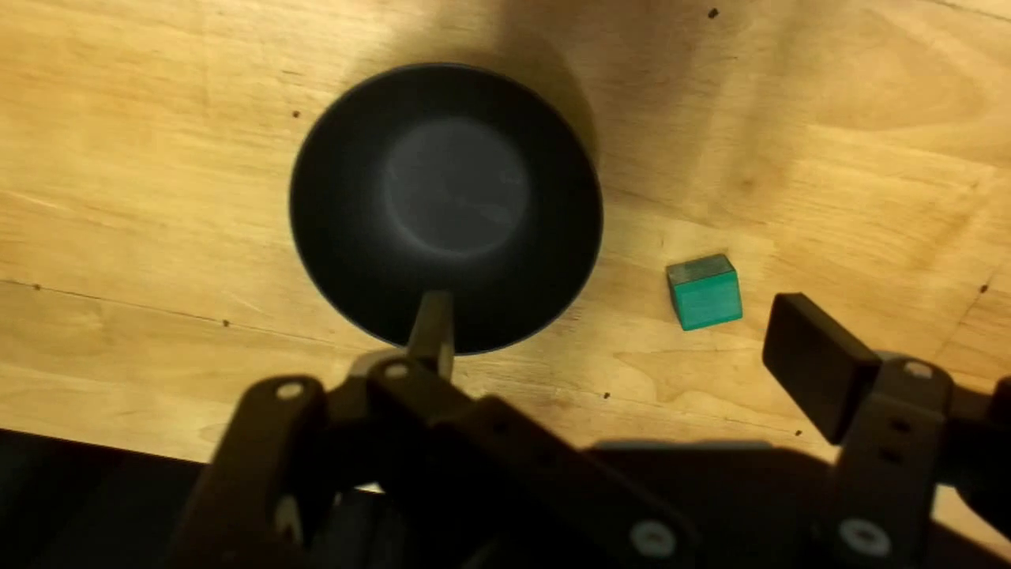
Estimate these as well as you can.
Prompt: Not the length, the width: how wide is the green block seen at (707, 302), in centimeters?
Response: 4.5 centimeters or so.

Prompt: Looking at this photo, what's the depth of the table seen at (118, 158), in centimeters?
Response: Maybe 38.0 centimeters.

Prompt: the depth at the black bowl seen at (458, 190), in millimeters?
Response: Looks like 380 millimeters.

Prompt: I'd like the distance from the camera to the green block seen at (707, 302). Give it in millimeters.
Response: The depth is 396 millimeters.

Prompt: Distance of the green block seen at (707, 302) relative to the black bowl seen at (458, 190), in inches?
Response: About 7.3 inches, straight-line.

